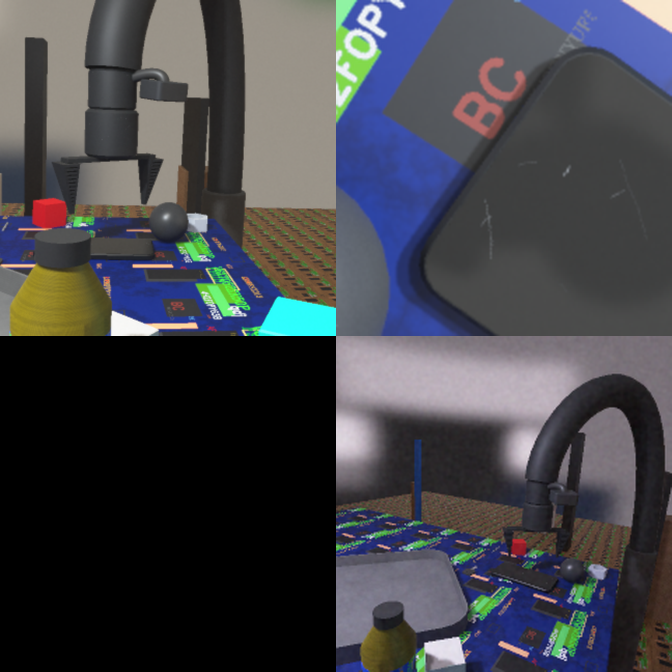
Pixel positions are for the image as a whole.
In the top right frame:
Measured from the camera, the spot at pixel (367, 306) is seventeen centimetres away.
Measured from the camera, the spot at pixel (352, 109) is twenty centimetres away.
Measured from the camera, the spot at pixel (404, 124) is twenty centimetres away.
